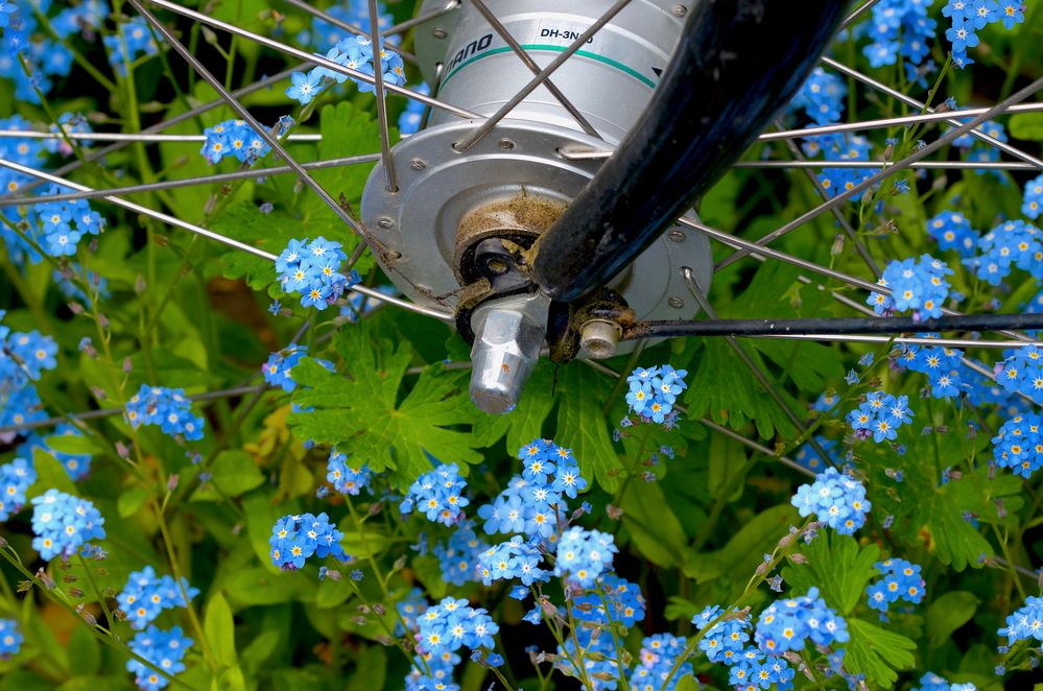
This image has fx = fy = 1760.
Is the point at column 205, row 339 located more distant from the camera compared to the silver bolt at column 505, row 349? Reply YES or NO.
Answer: YES
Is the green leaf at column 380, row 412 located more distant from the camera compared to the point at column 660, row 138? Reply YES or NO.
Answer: YES
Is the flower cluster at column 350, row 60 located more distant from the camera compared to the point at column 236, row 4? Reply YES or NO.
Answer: NO
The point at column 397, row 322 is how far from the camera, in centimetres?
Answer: 52.9
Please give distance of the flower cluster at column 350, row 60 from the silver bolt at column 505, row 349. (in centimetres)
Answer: 9.4
